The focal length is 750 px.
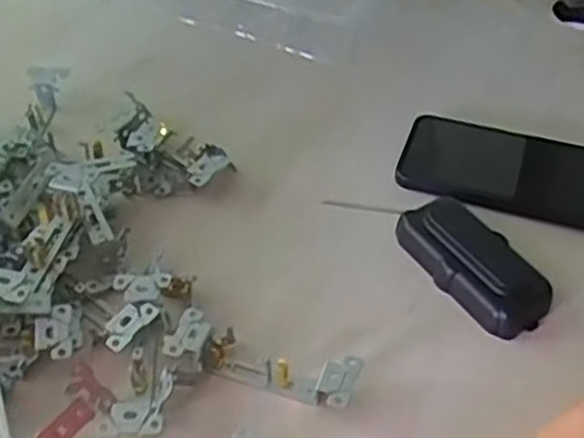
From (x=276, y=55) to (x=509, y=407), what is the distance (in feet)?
0.931

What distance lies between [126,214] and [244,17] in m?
0.162

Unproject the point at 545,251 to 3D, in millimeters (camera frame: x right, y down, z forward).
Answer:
(166, 21, 486)

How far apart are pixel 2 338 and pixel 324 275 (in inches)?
7.74

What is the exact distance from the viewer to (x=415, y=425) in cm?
40.9

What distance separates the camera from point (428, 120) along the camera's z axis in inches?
22.99

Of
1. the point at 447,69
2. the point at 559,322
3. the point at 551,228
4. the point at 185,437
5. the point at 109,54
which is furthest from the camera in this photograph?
the point at 447,69

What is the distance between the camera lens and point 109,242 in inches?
18.50

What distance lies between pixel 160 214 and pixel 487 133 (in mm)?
258

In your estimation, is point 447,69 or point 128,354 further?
point 447,69

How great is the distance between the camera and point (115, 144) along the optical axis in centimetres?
54.9

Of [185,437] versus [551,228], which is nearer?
[185,437]

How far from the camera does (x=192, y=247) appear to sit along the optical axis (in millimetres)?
495

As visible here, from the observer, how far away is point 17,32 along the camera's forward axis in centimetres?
62.4

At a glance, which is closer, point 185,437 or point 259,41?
point 185,437

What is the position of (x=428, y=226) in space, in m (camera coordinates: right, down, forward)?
(0.089, 0.005, 0.490)

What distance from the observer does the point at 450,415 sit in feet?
1.359

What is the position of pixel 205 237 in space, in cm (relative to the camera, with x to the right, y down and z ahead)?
(-5.7, 1.2, 50.1)

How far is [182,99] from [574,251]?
0.317 m

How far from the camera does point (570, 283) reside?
0.473 metres

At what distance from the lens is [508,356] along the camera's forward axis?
0.441 metres

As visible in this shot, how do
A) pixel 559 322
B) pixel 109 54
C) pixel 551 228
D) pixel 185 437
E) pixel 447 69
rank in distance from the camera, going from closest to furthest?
pixel 185 437, pixel 559 322, pixel 551 228, pixel 109 54, pixel 447 69

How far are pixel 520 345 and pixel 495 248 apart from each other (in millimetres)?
66
